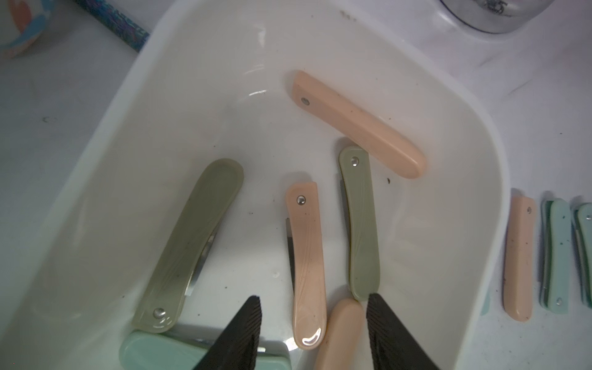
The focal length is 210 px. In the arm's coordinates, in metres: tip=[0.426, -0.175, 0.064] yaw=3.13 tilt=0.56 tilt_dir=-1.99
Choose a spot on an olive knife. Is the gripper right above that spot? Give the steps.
Olive knife: pixel (360, 224)
Where the gripper would land: (292, 274)
Offset right in the picture ≈ 0.046 m
Offset up in the picture ≈ 0.029 m
Picture right, in the arm's axes = (cos(yaw), sin(yaw)) = (cos(3.13), sin(3.13)) = (-1.000, 0.012)
Picture up, in the arm's axes = (-sin(yaw), cos(yaw)) = (-0.012, -1.000)
Move = offset right × picture right + offset up × picture up = 0.046 × (-1.000, 0.012) + 0.029 × (-0.012, -1.000) = (-0.046, -0.028) m
New position = tip + move = (0.426, -0.175) + (-0.046, -0.028) = (0.380, -0.203) m
Distance to move = √((-0.046)² + (-0.028)²) = 0.054 m
Lined up (within 0.02 m)? 0.054 ≥ 0.02, so no
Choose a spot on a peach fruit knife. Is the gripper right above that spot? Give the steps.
Peach fruit knife: pixel (306, 266)
Where the gripper would land: (292, 274)
Offset right in the picture ≈ 0.009 m
Offset up in the picture ≈ 0.004 m
Picture right, in the arm's axes = (cos(yaw), sin(yaw)) = (cos(3.13), sin(3.13)) = (-1.000, 0.012)
Picture up, in the arm's axes = (-sin(yaw), cos(yaw)) = (-0.012, -1.000)
Move = offset right × picture right + offset up × picture up = 0.009 × (-1.000, 0.012) + 0.004 × (-0.012, -1.000) = (-0.009, -0.004) m
New position = tip + move = (0.426, -0.175) + (-0.009, -0.004) = (0.417, -0.179) m
Distance to move = √((-0.009)² + (-0.004)²) = 0.010 m
Lined up (within 0.02 m)? 0.010 < 0.02, so yes
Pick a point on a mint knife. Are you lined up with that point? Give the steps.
Mint knife: pixel (153, 351)
Where the gripper would land: (292, 274)
Offset right in the picture ≈ -0.076 m
Offset up in the picture ≈ -0.032 m
Picture right, in the arm's axes = (cos(yaw), sin(yaw)) = (cos(3.13), sin(3.13)) = (-1.000, 0.012)
Picture up, in the arm's axes = (-sin(yaw), cos(yaw)) = (-0.012, -1.000)
Move = offset right × picture right + offset up × picture up = -0.076 × (-1.000, 0.012) + (-0.032) × (-0.012, -1.000) = (0.076, 0.031) m
New position = tip + move = (0.426, -0.175) + (0.076, 0.031) = (0.502, -0.144) m
Distance to move = √(0.076² + 0.031²) = 0.082 m
Lined up (within 0.02 m)? 0.082 ≥ 0.02, so no
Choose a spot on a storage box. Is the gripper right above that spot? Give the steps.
Storage box: pixel (474, 160)
Where the gripper would land: (292, 274)
Offset right in the picture ≈ 0.088 m
Offset up in the picture ≈ 0.064 m
Picture right, in the arm's axes = (cos(yaw), sin(yaw)) = (cos(3.13), sin(3.13)) = (-1.000, 0.012)
Picture up, in the arm's axes = (-sin(yaw), cos(yaw)) = (-0.012, -1.000)
Move = offset right × picture right + offset up × picture up = 0.088 × (-1.000, 0.012) + 0.064 × (-0.012, -1.000) = (-0.089, -0.063) m
New position = tip + move = (0.426, -0.175) + (-0.089, -0.063) = (0.337, -0.238) m
Distance to move = √((-0.089)² + (-0.063)²) = 0.109 m
Lined up (within 0.02 m)? 0.109 ≥ 0.02, so no
